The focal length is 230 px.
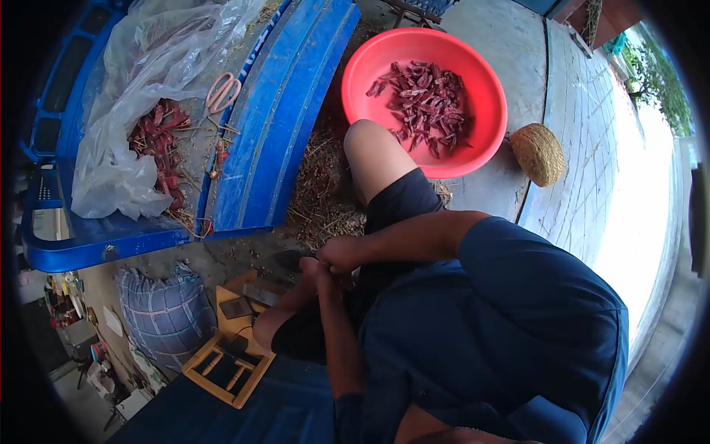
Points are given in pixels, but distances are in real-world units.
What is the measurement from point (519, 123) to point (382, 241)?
105.0cm

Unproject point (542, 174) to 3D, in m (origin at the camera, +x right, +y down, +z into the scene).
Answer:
(0.756, -0.188, 0.706)

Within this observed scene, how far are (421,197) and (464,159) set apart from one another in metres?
0.511

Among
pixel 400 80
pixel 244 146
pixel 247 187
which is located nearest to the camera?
pixel 244 146

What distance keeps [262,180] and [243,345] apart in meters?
0.699

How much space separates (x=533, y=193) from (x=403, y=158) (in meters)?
0.911

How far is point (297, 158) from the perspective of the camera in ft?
2.174

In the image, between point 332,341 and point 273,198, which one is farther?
point 273,198

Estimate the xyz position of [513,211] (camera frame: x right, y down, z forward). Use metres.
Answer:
(0.748, -0.041, 0.928)

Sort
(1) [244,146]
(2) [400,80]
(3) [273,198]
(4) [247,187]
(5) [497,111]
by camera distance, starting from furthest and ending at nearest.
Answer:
(2) [400,80] → (5) [497,111] → (3) [273,198] → (4) [247,187] → (1) [244,146]

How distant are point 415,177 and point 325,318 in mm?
372

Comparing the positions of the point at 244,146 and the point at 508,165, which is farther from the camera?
the point at 508,165

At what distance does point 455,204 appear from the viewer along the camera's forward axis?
36.70 inches

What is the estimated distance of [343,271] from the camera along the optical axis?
0.518m

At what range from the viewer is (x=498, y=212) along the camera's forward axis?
936 mm

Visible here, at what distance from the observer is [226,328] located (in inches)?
29.45

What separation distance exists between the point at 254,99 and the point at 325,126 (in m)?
0.525

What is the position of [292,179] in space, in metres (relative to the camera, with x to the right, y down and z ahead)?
(-0.213, -0.127, 0.678)

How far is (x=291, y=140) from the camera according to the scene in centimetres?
61.2

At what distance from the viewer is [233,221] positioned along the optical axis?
0.487 meters

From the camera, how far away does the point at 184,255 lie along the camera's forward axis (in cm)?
108.9

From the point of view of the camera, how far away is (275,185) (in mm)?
616

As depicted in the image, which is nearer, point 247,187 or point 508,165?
point 247,187
